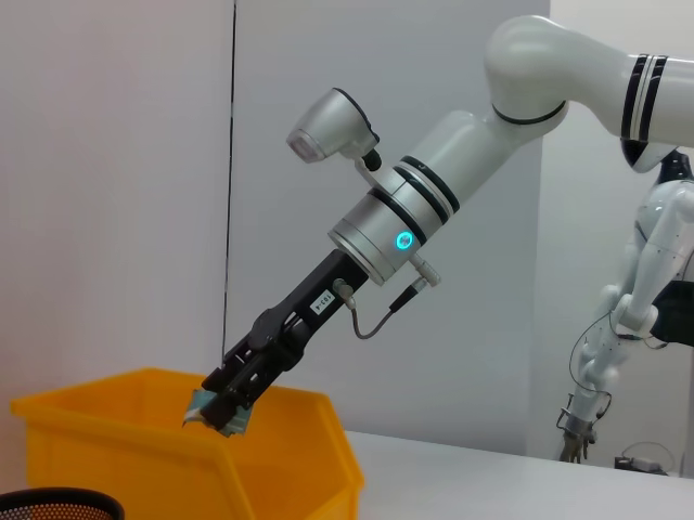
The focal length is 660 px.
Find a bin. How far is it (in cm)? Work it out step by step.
Pixel: (110, 436)
Edge pixels: (27, 444), (348, 444)
Apparent span = 348 - 27 = 321 px
True span ≈ 22.6 cm
Depth = focal length × true span / apparent span = 660 × 22.6 / 321 = 46.5 cm
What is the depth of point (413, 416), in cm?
82.7
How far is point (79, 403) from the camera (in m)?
0.51
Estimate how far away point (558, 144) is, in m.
2.57
